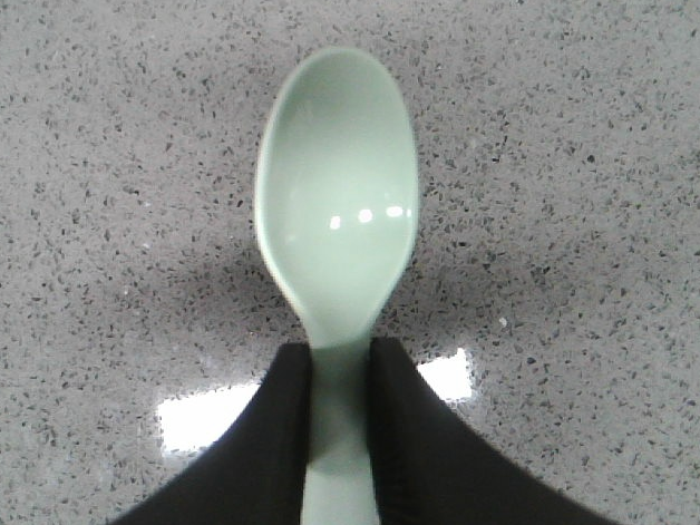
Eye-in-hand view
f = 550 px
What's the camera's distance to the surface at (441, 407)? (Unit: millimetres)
90 mm
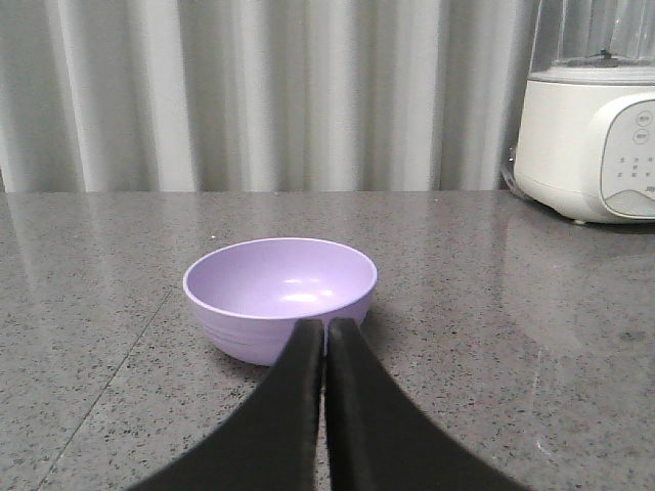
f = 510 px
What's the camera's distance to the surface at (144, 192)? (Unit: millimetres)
775 mm
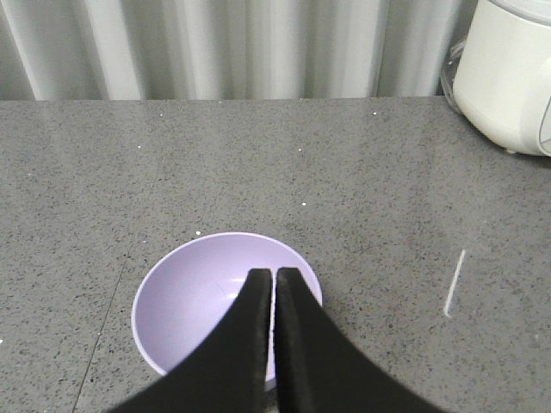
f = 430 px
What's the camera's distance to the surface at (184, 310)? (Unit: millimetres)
341 mm
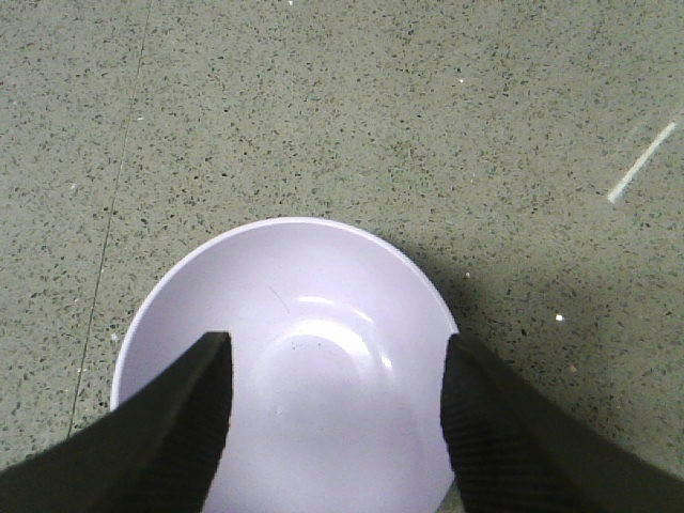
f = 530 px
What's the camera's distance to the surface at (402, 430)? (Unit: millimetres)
218 mm
